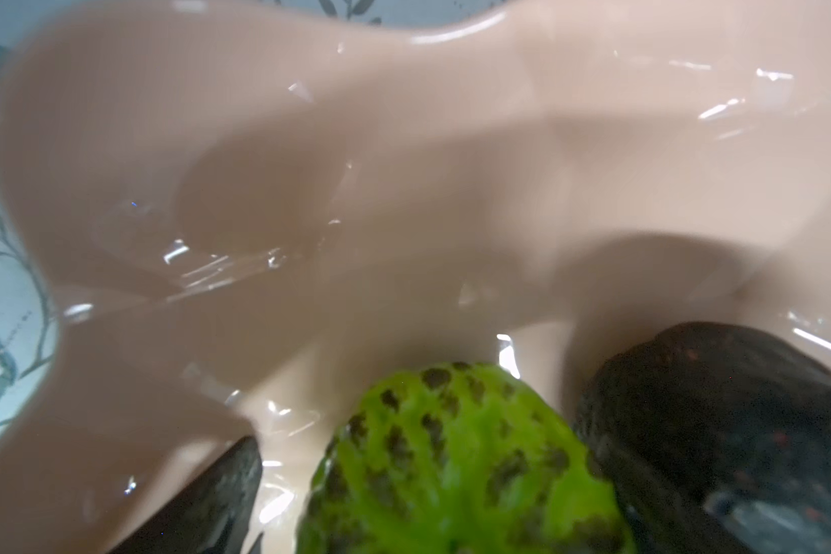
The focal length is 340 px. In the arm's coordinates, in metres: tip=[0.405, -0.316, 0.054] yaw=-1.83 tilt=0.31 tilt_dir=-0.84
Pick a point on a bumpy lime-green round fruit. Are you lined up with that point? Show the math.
Bumpy lime-green round fruit: at (456, 472)
Spot straight below the gripper: (410, 385)
Offset right in the picture ≈ 0.002 m
Offset up in the picture ≈ 0.017 m (measured parallel to the ground, though from here the point appears below the landing spot)
Picture right, in the arm's axes = (cos(yaw), sin(yaw)) = (cos(-1.83), sin(-1.83)) = (-0.256, -0.967)
Picture up, in the arm's axes = (-sin(yaw), cos(yaw)) = (0.967, -0.256)
Move = offset right * picture right + offset up * picture up = 0.002 * (-0.256, -0.967) + 0.017 * (0.967, -0.256) = (0.016, -0.006) m
Goal = tip + move = (0.405, -0.316) + (0.016, -0.006) = (0.421, -0.322) m
Distance to move = sqrt(0.016^2 + (-0.006)^2) = 0.017 m
Lined up (within 0.02 m)? 0.017 < 0.02, so yes
